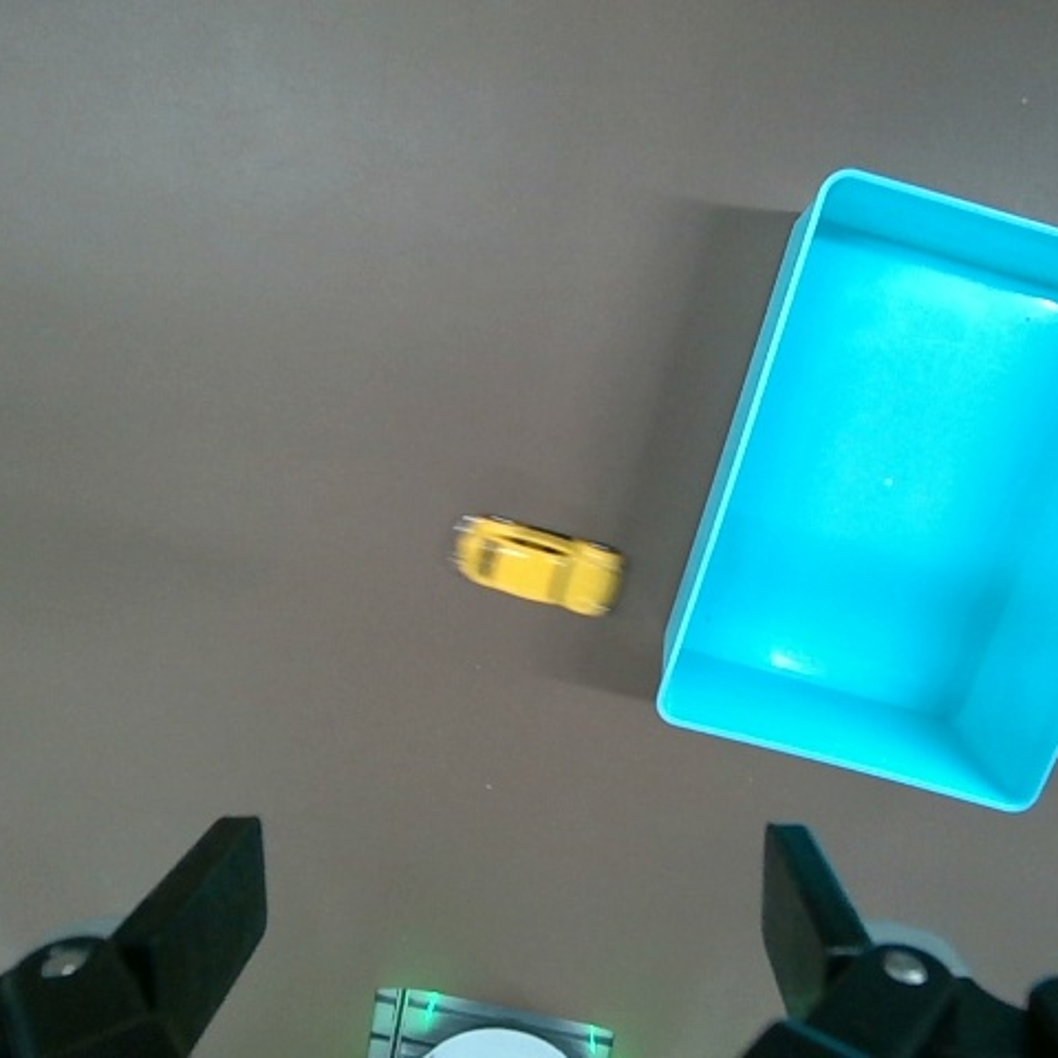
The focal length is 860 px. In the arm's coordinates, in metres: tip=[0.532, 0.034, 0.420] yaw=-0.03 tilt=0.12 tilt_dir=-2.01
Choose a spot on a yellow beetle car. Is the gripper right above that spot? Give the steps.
Yellow beetle car: at (536, 563)
Where the gripper would land: (586, 478)
Gap right in the image ≈ -0.032 m
Gap up in the image ≈ -0.050 m
Image right, in the arm's axes = (cos(yaw), sin(yaw)) = (cos(-0.03), sin(-0.03)) = (1.000, -0.030)
Image up, in the arm's axes = (-sin(yaw), cos(yaw)) = (0.030, 1.000)
Move = gap right × image right + gap up × image up = -0.032 × (1.000, -0.030) + (-0.050) × (0.030, 1.000) = (-0.034, -0.049) m
New position = tip + move = (0.532, 0.034) + (-0.034, -0.049) = (0.498, -0.015) m
Distance to move = √((-0.034)² + (-0.049)²) = 0.060 m
Lined up (within 0.02 m)? 0.060 ≥ 0.02, so no
